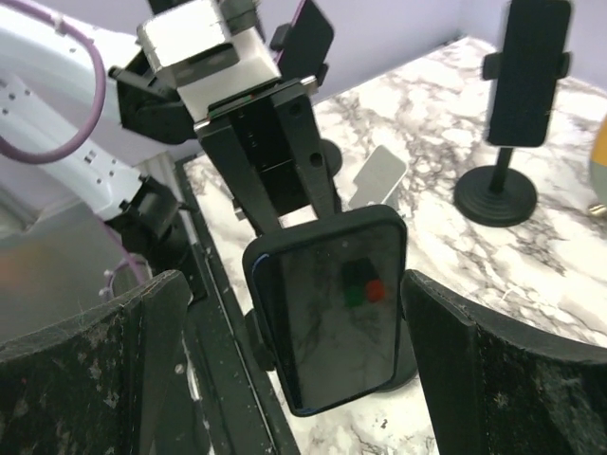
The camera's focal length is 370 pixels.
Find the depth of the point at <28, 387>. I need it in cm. 6.6 cm
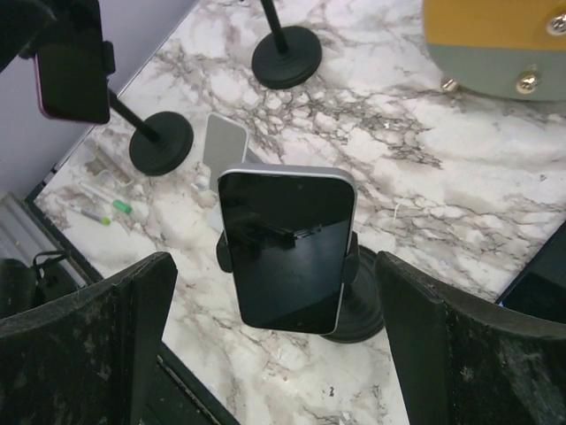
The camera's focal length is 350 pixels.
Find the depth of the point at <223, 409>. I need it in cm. 39.8 cm
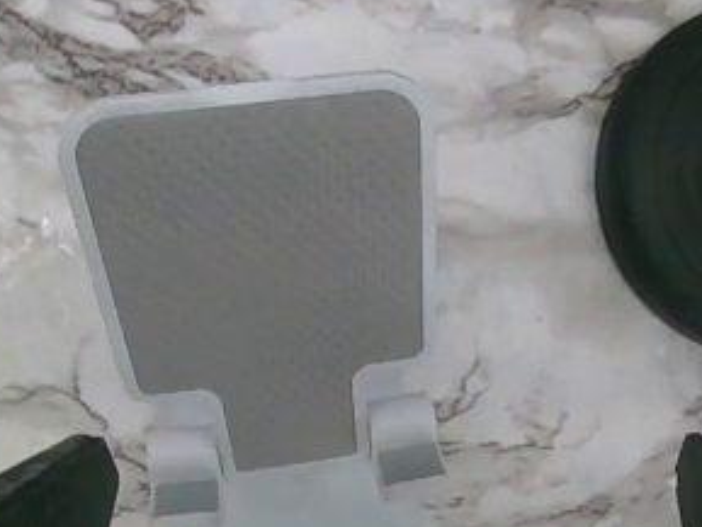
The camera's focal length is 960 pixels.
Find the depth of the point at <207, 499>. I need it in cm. 21.2 cm
